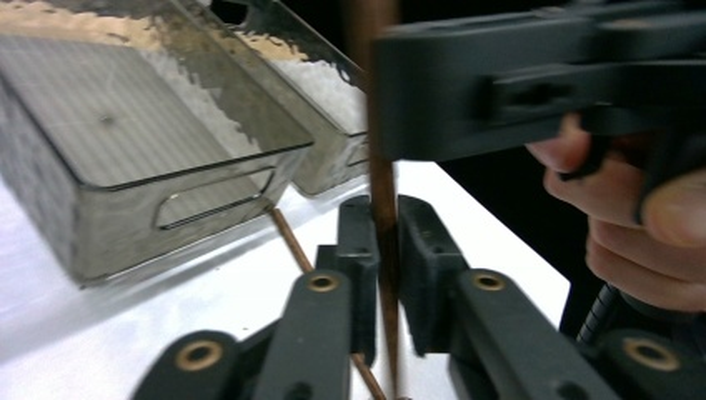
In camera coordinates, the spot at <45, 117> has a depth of 252 millimetres.
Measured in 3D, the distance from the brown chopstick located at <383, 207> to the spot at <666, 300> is 83 millimetres.
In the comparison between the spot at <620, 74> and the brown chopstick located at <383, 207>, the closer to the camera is the spot at <620, 74>.
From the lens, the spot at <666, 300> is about 100 millimetres away.
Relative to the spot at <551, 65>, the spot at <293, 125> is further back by 213 millimetres.
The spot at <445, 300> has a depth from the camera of 90 millimetres.
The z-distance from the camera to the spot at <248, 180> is 247 millimetres.
